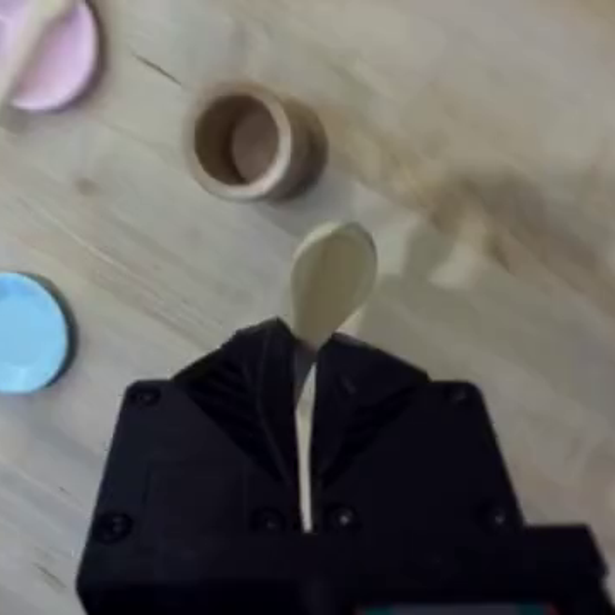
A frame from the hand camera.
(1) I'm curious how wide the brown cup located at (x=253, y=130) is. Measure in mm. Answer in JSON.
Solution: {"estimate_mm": 55}
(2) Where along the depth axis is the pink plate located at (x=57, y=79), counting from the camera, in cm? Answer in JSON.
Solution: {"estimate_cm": 37.2}
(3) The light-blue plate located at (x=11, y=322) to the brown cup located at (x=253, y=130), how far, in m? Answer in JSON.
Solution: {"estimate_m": 0.203}
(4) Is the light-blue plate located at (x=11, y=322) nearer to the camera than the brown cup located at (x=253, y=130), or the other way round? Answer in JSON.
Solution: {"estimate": "brown cup"}
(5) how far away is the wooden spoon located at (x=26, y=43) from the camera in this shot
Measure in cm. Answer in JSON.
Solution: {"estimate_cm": 37.5}
